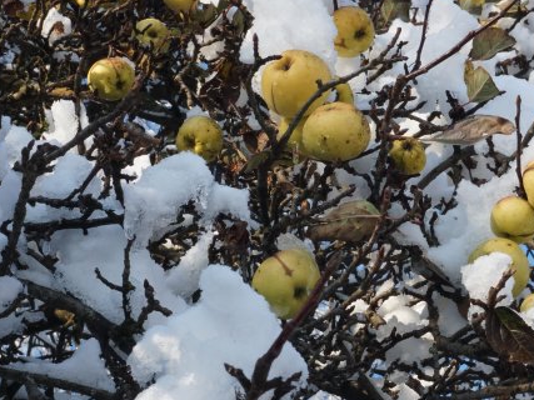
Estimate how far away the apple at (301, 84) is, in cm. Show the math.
Edge pixels: (260, 78), (333, 78)
Real size ≈ 18.2 cm
Size in the image = 333 - 260 = 73 px
Focal length ≈ 740 px
Depth = focal length × real size / size in the image = 740 × 18.2 / 73 = 184.5 cm
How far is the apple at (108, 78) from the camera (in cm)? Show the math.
Edge pixels: (86, 78), (135, 78)
Real size ≈ 17.6 cm
Size in the image = 135 - 86 = 49 px
Depth = focal length × real size / size in the image = 740 × 17.6 / 49 = 265.8 cm
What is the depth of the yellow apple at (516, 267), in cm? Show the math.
Edge pixels: (478, 245), (527, 283)
Real size ≈ 15.5 cm
Size in the image = √((527 - 478)² + (283 - 245)²) = 62 px
Depth = focal length × real size / size in the image = 740 × 15.5 / 62 = 185.0 cm
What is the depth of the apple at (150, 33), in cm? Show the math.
Edge pixels: (135, 35), (170, 35)
Real size ≈ 14.0 cm
Size in the image = 170 - 135 = 35 px
Depth = focal length × real size / size in the image = 740 × 14.0 / 35 = 296.0 cm
